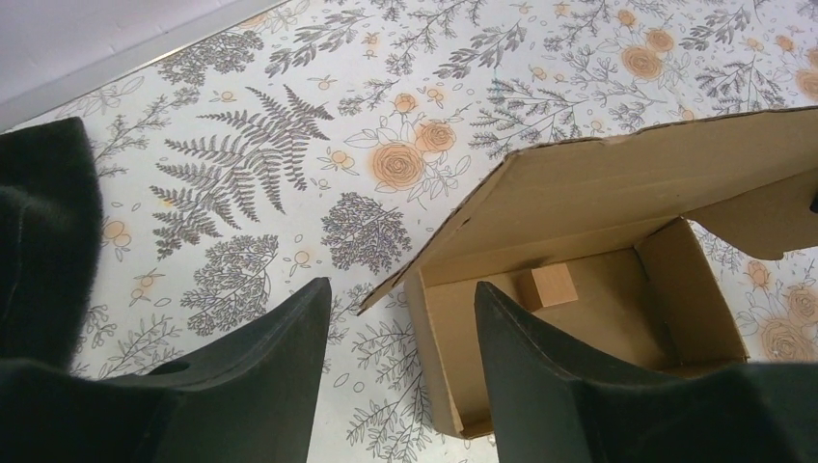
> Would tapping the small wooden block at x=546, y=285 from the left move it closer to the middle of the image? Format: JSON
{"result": "no"}
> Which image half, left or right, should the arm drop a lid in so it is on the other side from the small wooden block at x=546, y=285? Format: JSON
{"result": "left"}
